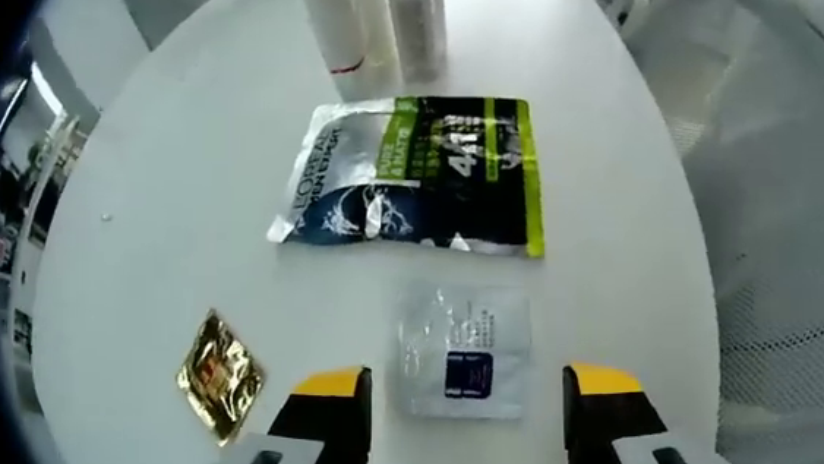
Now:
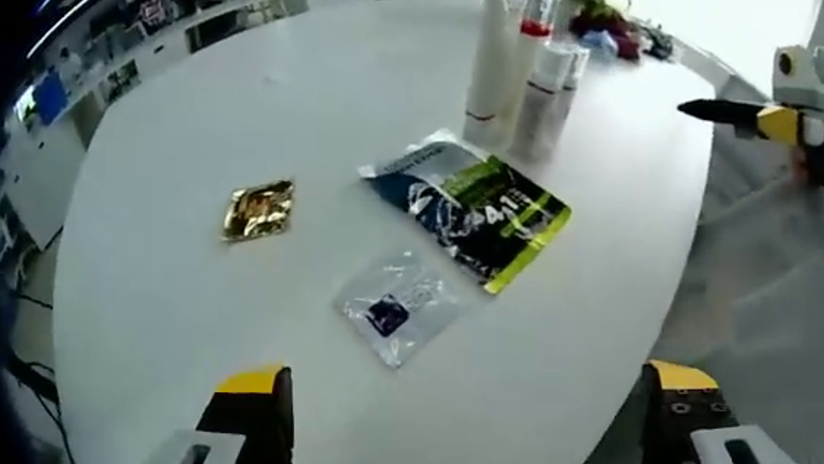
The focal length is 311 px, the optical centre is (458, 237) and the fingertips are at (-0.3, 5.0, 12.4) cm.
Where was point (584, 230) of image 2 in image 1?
[551, 114]
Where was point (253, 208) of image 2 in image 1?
[211, 382]
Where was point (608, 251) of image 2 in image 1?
[587, 121]
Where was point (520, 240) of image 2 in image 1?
[513, 172]
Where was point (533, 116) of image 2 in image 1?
[414, 25]
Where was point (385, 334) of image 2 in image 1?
[485, 394]
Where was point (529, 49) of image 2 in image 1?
out of view
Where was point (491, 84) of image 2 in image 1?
[344, 20]
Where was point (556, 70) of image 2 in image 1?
out of view
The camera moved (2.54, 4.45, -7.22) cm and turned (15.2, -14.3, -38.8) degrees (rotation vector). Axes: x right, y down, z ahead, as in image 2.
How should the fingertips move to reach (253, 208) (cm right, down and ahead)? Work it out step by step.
In image 1: (211, 382)
Lens distortion: too large to triangulate
Depth by eye ≈ 22.4 cm
Right of the camera ≈ -17.7 cm
Down from the camera ≈ -2.5 cm
From the fingertips = (right, down, depth) − fingertips = (-17.7, -2.5, 22.4) − (-0.3, 5.0, 12.4) = (-17.4, -7.5, 10.0) cm
Between the fingers? no
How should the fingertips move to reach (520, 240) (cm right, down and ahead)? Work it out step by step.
In image 1: (513, 172)
Lens distortion: small
Without the rotation = (513, 172) rotated by (-15.2, 14.3, 38.8) degrees = (597, 328)
Disparity in y = 328 − 240 = 88 px
Pixels from centre = 328 − 237 = 91 px
Depth = (focal length × move down − pixels from centre × move ahead) ÷ disparity = (311 × 4.45 − 91 × (-7.22)) ÷ 88 = (1383.95 − (-657.02)) ÷ 88 = 2040.97 ÷ 88 = 23.2 cm
Right of the camera = (x − centre x) × depth ÷ focal length = (520 − 458) × 23.2 ÷ 311 = 4.6 cm
Down from the camera = (y − centre y) × depth ÷ focal length = (240 − 237) × 23.2 ÷ 311 = 0.2 cm
From the fingertips = (right, down, depth) − fingertips = (4.6, 0.2, 23.2) − (-0.3, 5.0, 12.4) = (4.9, -4.8, 10.8) cm
Between the fingers? no
